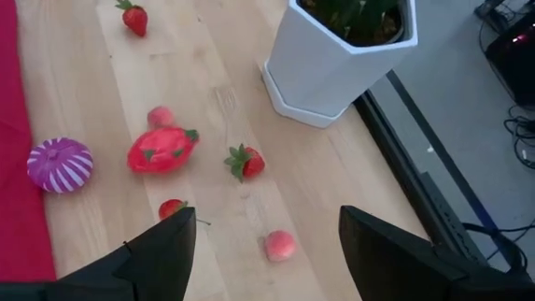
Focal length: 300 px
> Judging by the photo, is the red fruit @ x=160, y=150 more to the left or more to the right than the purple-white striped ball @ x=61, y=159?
right
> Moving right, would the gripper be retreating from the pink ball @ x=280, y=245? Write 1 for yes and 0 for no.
0
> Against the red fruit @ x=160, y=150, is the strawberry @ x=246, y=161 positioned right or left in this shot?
right
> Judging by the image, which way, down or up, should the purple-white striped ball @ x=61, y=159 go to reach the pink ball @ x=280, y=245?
down
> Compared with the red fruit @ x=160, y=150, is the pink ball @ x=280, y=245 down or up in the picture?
down
